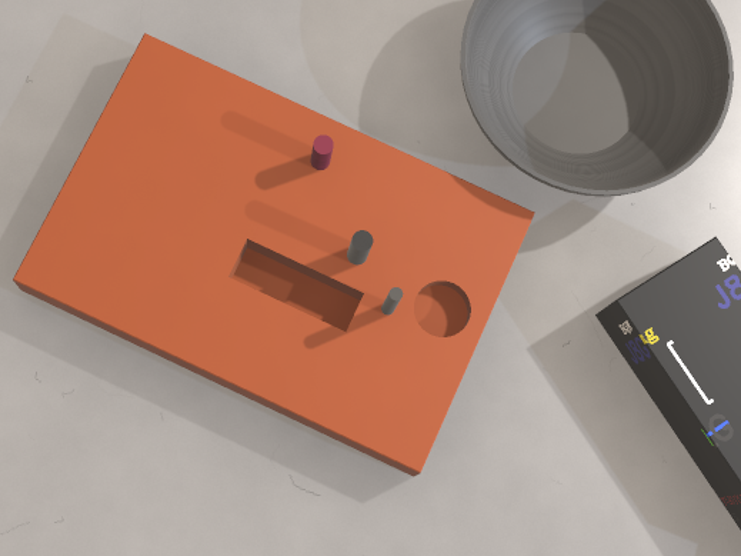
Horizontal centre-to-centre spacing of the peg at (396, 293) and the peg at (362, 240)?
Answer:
3 centimeters
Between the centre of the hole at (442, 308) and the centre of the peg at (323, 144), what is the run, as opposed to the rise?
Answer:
9 centimeters
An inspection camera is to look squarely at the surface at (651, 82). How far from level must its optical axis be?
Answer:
51 degrees
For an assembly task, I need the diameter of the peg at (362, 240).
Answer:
1 centimeter
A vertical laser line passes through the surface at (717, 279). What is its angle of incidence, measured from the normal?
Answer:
0 degrees
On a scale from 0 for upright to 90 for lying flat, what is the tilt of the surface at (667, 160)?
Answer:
32 degrees
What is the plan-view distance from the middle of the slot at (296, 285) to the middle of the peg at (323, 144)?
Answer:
6 centimeters
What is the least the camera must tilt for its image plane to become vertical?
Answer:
77 degrees
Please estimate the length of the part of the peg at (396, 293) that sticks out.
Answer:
3 centimeters
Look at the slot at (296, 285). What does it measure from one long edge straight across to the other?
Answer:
2 centimeters
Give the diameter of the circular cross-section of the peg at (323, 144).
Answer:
1 centimeter
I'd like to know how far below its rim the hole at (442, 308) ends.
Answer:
1 centimeter
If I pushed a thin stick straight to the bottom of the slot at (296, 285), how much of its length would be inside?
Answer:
2 centimeters
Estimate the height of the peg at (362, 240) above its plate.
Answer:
3 centimeters
